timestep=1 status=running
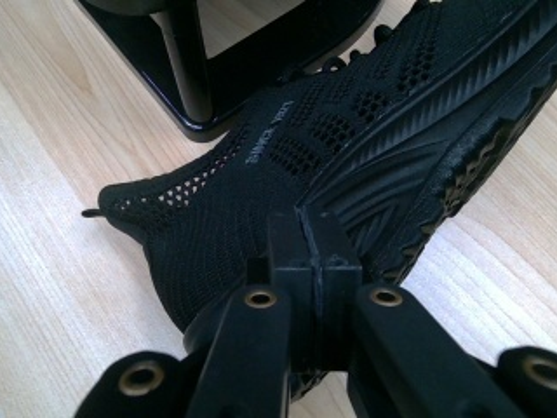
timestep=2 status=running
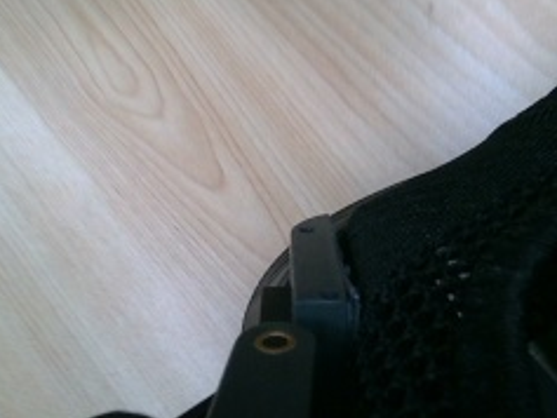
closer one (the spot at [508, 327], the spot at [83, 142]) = spot at [508, 327]
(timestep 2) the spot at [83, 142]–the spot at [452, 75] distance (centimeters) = 14.0
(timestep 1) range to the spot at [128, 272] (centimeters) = 18.9
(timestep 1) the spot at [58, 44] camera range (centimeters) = 23.2
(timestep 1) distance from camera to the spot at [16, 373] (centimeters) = 17.1
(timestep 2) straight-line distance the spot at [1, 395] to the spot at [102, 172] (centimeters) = 8.9
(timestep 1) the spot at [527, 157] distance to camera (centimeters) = 22.5
